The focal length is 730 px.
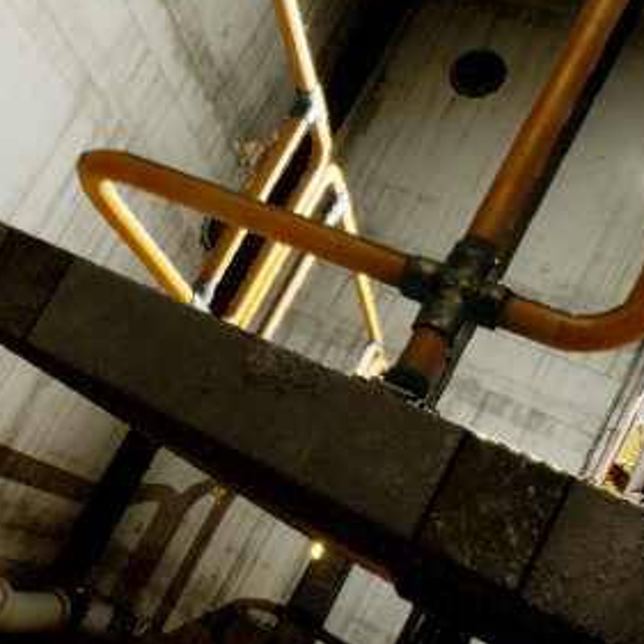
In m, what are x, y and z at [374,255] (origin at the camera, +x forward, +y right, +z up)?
(1.61, 0.10, 0.13)

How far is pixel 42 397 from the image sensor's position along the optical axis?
8.61 m

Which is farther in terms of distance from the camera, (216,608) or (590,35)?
(216,608)

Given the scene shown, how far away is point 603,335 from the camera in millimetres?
1471

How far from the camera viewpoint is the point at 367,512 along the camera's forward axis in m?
1.28

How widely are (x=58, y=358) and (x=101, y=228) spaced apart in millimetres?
7435

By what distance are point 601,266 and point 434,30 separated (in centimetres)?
491

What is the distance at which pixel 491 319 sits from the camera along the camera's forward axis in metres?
1.52

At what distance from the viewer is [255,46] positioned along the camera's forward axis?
1024cm

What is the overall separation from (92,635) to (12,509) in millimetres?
1995

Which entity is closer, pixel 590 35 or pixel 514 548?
pixel 514 548

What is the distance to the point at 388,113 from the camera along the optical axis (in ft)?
40.9

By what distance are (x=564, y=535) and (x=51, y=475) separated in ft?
30.4

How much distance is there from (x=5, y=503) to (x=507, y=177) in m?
8.67

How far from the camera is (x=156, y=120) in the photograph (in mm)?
8828

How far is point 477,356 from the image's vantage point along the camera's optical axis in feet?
34.9

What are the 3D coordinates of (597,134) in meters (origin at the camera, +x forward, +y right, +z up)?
(11.70, 3.92, 2.63)

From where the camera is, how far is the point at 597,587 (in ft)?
3.86

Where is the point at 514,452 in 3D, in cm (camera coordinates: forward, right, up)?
(128, 32, -23)

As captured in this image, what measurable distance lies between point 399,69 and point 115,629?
31.8 feet

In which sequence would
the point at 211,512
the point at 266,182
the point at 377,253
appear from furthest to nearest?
1. the point at 211,512
2. the point at 266,182
3. the point at 377,253

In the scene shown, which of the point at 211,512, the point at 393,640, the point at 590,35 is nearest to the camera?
the point at 590,35

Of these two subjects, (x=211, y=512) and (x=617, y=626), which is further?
(x=211, y=512)
